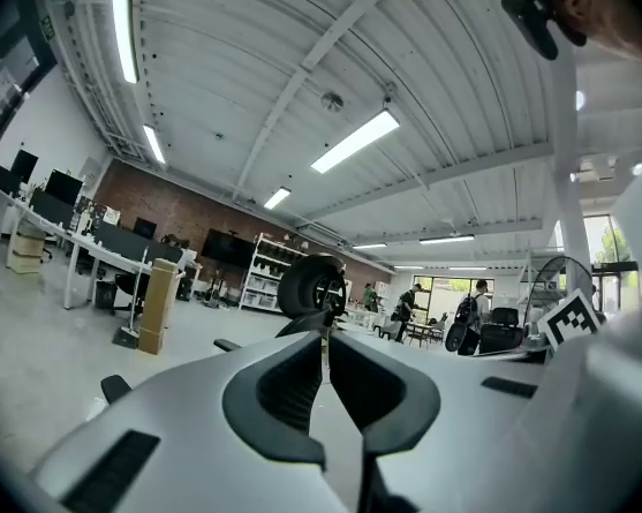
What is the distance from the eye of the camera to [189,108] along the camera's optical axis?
66.44 inches

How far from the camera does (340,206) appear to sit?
3.772 metres

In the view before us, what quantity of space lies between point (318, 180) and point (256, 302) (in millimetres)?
3336

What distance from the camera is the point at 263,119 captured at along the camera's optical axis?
6.153 feet

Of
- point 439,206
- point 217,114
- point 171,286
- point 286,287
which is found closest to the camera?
point 286,287

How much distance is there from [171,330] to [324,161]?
9.441 ft

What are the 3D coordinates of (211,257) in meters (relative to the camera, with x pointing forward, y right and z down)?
(3.959, -2.730, 0.051)

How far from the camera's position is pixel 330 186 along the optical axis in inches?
126.13

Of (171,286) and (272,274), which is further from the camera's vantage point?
(272,274)

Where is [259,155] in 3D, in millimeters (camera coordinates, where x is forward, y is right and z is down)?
(2660, -1068, -1750)

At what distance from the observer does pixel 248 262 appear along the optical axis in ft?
14.342

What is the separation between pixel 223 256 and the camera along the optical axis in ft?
13.426

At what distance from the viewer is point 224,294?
13.500 feet

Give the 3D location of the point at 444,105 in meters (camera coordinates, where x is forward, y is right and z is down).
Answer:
(1.132, 1.209, -1.469)

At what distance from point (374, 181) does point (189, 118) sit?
321.0 cm

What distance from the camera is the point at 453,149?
1597 millimetres

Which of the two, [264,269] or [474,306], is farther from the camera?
[264,269]

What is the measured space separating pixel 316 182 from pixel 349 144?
66.83 inches

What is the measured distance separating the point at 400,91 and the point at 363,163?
1215mm

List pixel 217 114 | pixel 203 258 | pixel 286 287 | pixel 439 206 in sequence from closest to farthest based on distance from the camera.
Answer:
pixel 286 287 < pixel 217 114 < pixel 439 206 < pixel 203 258

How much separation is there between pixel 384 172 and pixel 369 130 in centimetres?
123.3

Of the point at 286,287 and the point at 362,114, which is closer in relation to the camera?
the point at 286,287

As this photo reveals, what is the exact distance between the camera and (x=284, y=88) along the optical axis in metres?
1.386
